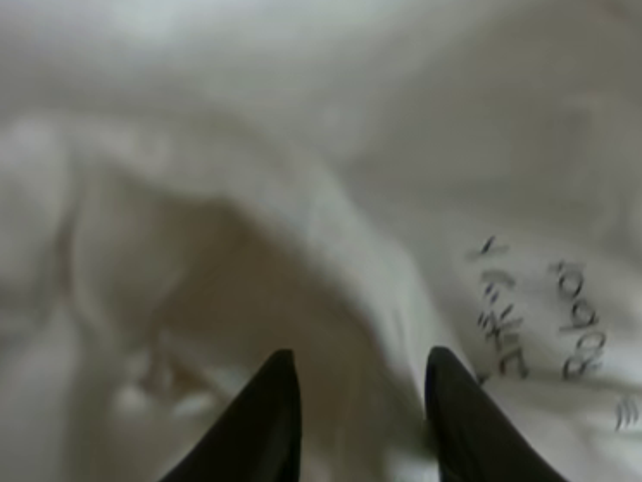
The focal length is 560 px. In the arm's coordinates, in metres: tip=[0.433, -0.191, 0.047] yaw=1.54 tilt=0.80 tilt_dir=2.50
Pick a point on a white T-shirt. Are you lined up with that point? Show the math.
White T-shirt: at (397, 144)
Spot straight below the gripper: (262, 345)
Offset right in the image ≈ 0.044 m
Offset up in the image ≈ 0.058 m
Image right, in the arm's axes = (cos(yaw), sin(yaw)) = (cos(1.54), sin(1.54)) = (0.031, 1.000)
Image up, in the arm's axes = (-sin(yaw), cos(yaw)) = (-1.000, 0.031)
Move = offset right × image right + offset up × image up = 0.044 × (0.031, 1.000) + 0.058 × (-1.000, 0.031) = (-0.057, 0.046) m
Goal = tip + move = (0.433, -0.191) + (-0.057, 0.046) = (0.376, -0.145) m
Length of the move = √((-0.057)² + 0.046²) = 0.073 m
Lined up (within 0.02 m)? 0.073 ≥ 0.02, so no
